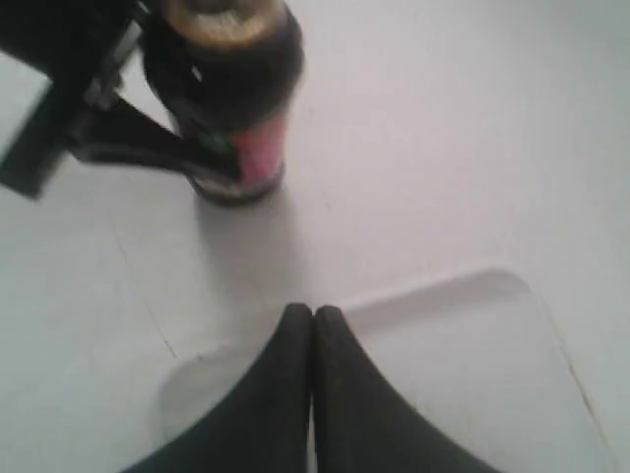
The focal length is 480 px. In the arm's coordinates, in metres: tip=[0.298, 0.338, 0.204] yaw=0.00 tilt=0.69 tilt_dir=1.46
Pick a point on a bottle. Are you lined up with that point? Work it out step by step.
Bottle: pixel (232, 90)
Spot straight below the gripper: (278, 367)
Error right in the picture ≈ -0.027 m
Error up in the picture ≈ 0.097 m
Picture right, in the arm's axes = (cos(yaw), sin(yaw)) = (cos(0.00), sin(0.00)) = (1.000, 0.000)
Picture up, in the arm's axes = (-sin(yaw), cos(yaw)) = (0.000, 1.000)
Move = error right × picture right + error up × picture up = -0.027 × (1.000, 0.000) + 0.097 × (0.000, 1.000) = (-0.027, 0.097) m
New position = tip + move = (0.298, 0.338) + (-0.027, 0.097) = (0.271, 0.435) m
Distance to move = √((-0.027)² + 0.097²) = 0.101 m
Lined up (within 0.02 m)? 0.101 ≥ 0.02, so no
